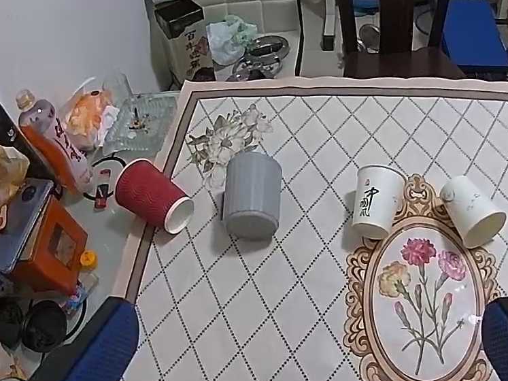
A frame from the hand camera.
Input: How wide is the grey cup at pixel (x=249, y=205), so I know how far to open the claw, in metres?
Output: Approx. 0.077 metres.
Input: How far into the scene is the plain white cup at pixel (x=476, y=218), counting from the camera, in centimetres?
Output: Approx. 51.9 centimetres.
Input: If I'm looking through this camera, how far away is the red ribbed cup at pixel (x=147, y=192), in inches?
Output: Approx. 22.9 inches.
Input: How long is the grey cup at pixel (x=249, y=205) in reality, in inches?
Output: Approx. 4.9 inches.
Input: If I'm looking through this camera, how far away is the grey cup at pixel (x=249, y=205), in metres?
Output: Approx. 0.547 metres.
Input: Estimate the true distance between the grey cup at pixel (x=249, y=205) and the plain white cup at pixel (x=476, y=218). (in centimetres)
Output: Approx. 30.1 centimetres.
